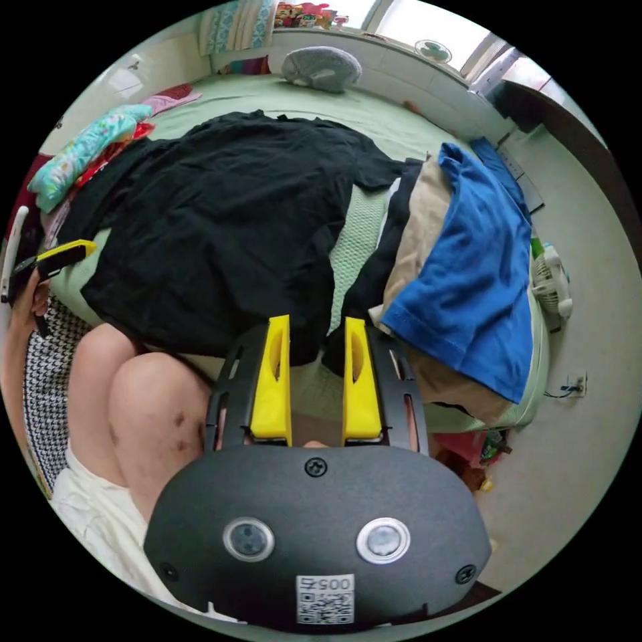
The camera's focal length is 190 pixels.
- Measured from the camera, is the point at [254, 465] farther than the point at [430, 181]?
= No
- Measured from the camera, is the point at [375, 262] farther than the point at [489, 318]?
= Yes
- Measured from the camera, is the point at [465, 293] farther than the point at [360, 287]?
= No
